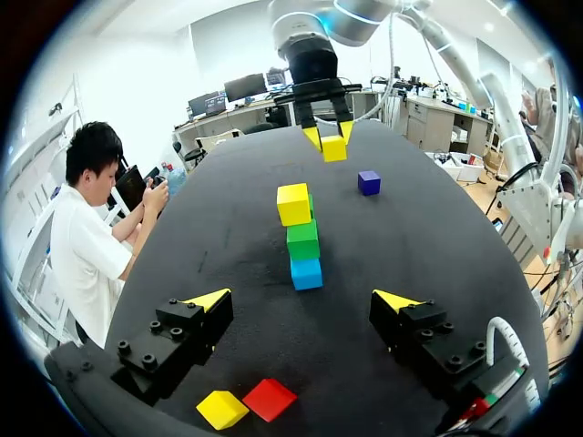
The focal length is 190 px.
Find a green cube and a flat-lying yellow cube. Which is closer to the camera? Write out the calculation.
Green cube: pixel (302, 243), depth ≈ 18.5 cm
Flat-lying yellow cube: pixel (332, 145), depth ≈ 24.0 cm
Depths: 18.5 < 24.0
Closer: green cube
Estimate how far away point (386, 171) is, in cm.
36.7
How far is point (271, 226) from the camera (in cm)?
29.2
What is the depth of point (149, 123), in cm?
163.6
